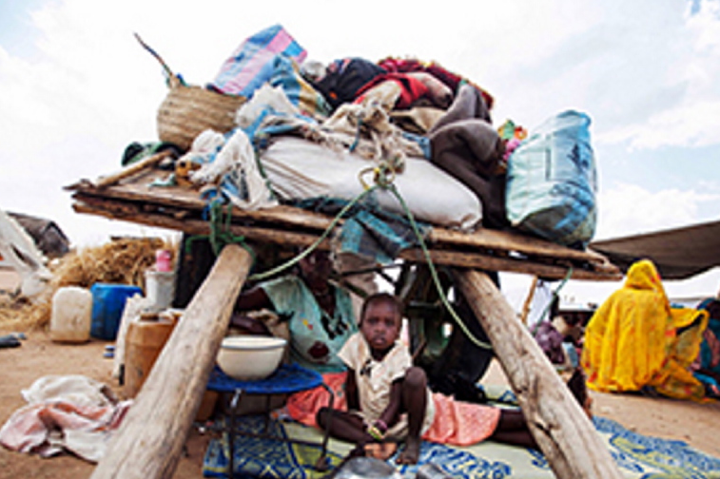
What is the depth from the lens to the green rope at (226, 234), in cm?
208.8
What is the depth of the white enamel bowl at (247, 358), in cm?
219.3
